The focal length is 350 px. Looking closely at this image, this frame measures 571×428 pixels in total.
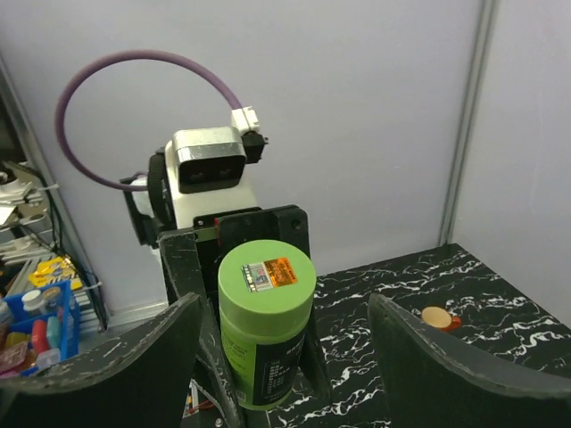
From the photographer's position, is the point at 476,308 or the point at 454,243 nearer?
the point at 476,308

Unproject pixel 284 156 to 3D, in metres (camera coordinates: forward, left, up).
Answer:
(0.838, 0.012, 0.147)

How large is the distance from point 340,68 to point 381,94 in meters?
0.134

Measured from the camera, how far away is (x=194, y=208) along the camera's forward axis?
0.770 ft

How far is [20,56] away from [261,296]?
661mm

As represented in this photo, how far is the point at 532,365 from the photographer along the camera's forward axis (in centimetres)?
66.9

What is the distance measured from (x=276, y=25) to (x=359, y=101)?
10.46 inches

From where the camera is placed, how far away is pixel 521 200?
84.3 centimetres

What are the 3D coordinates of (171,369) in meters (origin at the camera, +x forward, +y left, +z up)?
(0.100, 0.034, -0.044)

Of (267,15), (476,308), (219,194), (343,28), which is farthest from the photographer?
(476,308)

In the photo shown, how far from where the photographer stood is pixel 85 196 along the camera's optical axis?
70.6 cm

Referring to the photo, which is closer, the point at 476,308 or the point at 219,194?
the point at 219,194

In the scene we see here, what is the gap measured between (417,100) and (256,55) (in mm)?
437

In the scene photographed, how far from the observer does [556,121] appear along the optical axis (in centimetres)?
72.0

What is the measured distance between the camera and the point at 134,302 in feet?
2.861

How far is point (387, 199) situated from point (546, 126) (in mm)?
413

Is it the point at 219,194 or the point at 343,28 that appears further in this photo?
the point at 343,28

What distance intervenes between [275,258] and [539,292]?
936mm

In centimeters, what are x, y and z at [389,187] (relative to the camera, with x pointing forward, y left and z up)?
(100.7, -28.9, 8.7)

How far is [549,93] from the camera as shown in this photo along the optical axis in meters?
0.722

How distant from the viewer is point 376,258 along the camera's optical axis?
108.4cm

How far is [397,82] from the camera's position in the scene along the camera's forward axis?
2.757ft

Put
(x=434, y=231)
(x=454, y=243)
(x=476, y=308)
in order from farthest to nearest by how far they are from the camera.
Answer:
(x=434, y=231), (x=454, y=243), (x=476, y=308)
